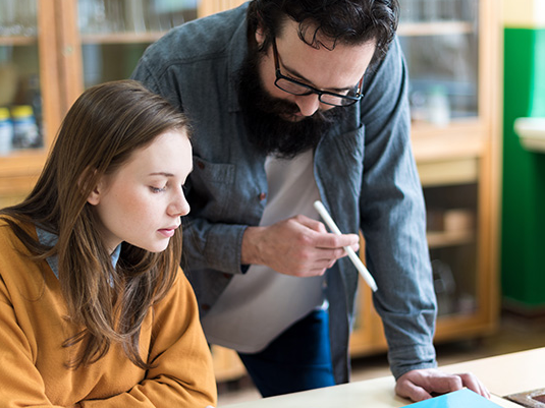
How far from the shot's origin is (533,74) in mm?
3509

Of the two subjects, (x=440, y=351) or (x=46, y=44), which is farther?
(x=440, y=351)

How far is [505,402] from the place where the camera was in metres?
1.27

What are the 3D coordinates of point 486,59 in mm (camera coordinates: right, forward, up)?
(876, 3391, 592)

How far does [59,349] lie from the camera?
111 centimetres

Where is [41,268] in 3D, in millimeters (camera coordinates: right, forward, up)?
(-306, 1099, -85)

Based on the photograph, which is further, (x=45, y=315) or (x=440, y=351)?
(x=440, y=351)

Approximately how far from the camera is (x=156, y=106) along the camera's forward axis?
3.73ft

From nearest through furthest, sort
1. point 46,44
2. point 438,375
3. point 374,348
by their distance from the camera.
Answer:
1. point 438,375
2. point 46,44
3. point 374,348

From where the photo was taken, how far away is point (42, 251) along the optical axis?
110 cm

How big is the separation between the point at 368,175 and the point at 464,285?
215 cm

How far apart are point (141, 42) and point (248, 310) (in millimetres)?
1514

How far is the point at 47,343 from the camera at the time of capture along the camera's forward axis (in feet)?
3.61

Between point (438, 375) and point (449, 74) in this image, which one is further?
point (449, 74)

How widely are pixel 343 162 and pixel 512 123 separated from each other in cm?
233

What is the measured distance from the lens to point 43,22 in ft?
8.94

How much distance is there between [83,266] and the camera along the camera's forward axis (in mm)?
1108

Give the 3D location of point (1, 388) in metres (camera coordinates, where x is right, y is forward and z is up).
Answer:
(-0.33, 1.02, -0.23)

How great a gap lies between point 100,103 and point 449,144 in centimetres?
243

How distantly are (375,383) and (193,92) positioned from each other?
605 mm

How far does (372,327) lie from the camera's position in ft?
10.8

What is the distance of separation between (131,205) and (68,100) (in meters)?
1.76

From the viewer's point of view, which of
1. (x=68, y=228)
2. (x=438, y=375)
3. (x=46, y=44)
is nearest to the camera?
(x=68, y=228)
